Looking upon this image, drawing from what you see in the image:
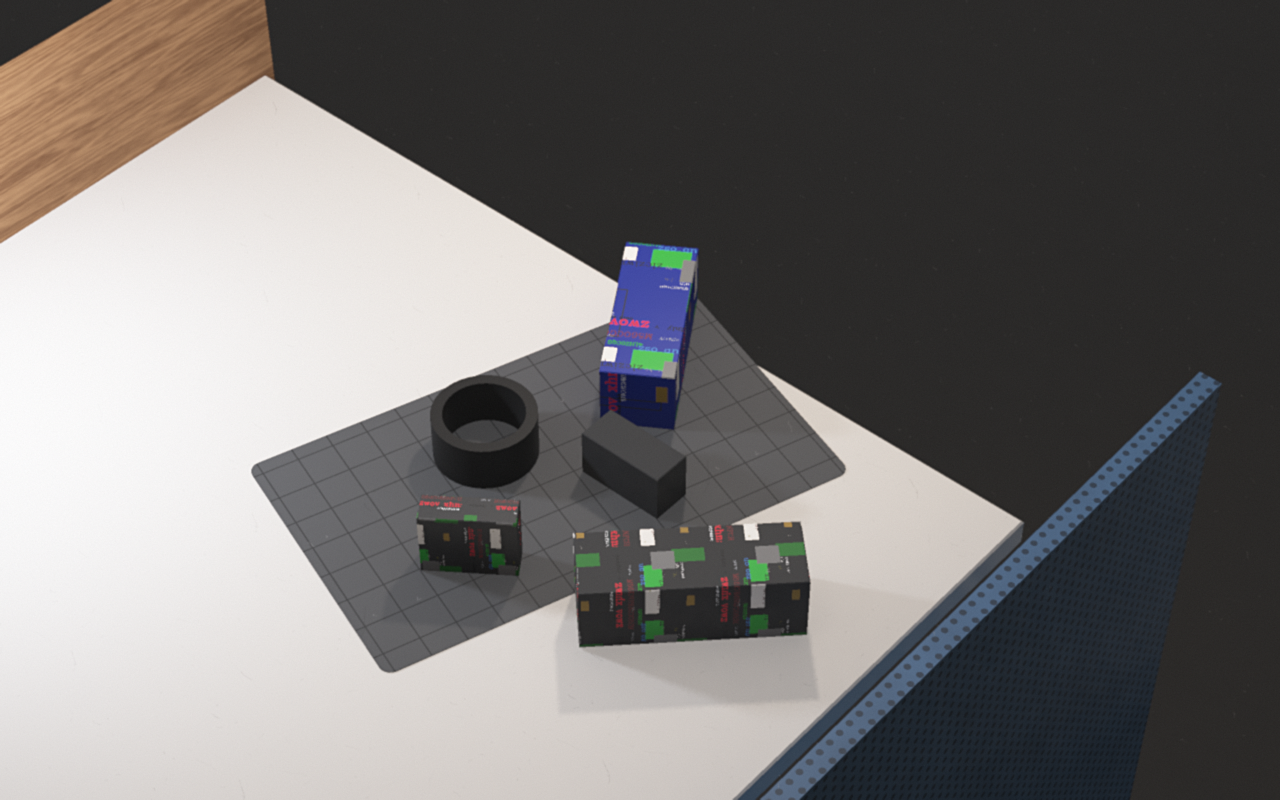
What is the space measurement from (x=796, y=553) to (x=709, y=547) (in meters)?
0.073

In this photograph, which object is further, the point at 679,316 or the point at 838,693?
the point at 679,316

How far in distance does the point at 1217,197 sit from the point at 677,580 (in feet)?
5.972

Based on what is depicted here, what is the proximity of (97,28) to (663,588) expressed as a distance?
2.763 ft

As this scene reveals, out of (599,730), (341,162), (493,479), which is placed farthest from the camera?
(341,162)

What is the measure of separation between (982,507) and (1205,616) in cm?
96.1

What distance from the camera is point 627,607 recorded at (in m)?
2.181

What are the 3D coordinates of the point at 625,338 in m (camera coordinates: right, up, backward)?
(-0.013, 0.056, -2.386)

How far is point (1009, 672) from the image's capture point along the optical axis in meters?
2.002

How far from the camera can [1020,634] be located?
6.495 feet

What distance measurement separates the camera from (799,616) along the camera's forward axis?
2.205 meters

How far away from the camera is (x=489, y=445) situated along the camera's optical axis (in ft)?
7.600

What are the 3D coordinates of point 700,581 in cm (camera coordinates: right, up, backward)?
(5.0, -15.1, -217.5)

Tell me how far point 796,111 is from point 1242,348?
77.4 cm

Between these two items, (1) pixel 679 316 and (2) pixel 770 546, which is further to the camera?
(1) pixel 679 316

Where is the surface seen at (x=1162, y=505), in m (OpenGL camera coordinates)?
(0.421, -0.085, -2.101)

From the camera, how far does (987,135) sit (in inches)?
151.60

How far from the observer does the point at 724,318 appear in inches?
140.59

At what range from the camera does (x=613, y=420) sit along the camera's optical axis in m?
2.335

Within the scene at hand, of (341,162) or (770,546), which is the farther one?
(341,162)

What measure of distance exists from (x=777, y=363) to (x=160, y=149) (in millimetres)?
1087

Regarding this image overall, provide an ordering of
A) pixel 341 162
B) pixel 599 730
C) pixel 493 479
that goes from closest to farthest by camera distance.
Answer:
pixel 599 730 → pixel 493 479 → pixel 341 162

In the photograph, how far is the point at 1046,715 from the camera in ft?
6.982
